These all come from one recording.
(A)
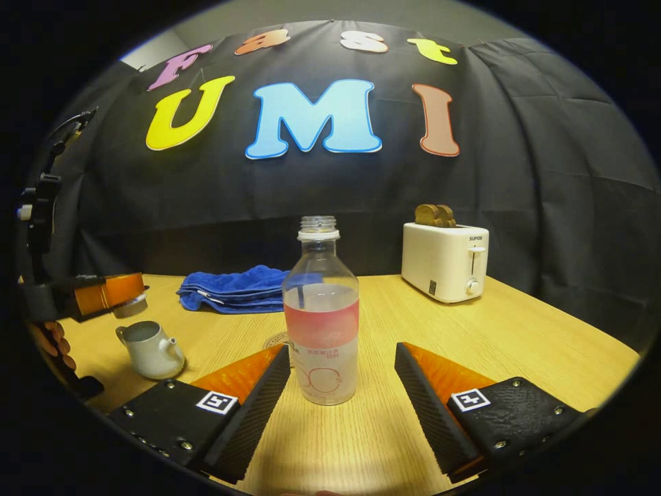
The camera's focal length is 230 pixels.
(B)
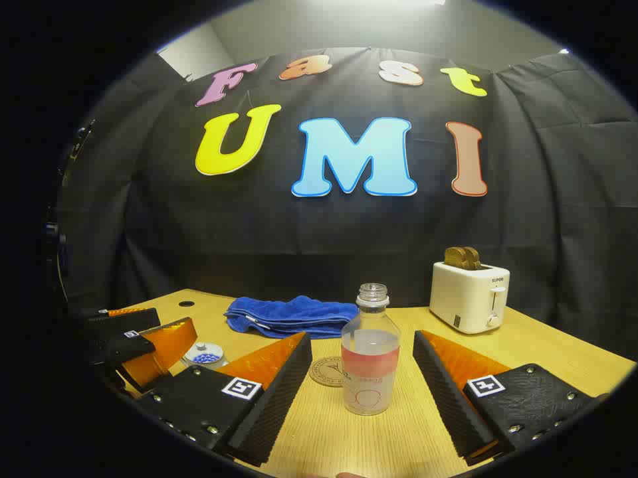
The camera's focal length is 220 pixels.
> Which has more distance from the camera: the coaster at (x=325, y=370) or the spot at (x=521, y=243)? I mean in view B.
Of the pair the spot at (x=521, y=243) and the coaster at (x=325, y=370), the one farther out is the spot at (x=521, y=243).
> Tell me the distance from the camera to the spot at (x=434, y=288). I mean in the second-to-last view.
The spot at (x=434, y=288) sits 38.8 centimeters from the camera.
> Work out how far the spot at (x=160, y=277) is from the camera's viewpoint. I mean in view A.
The camera is separated from the spot at (x=160, y=277) by 60.9 centimeters.
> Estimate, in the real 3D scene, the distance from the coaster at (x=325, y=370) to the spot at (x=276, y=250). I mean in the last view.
Between the coaster at (x=325, y=370) and the spot at (x=276, y=250), the distance is 43.7 centimeters.
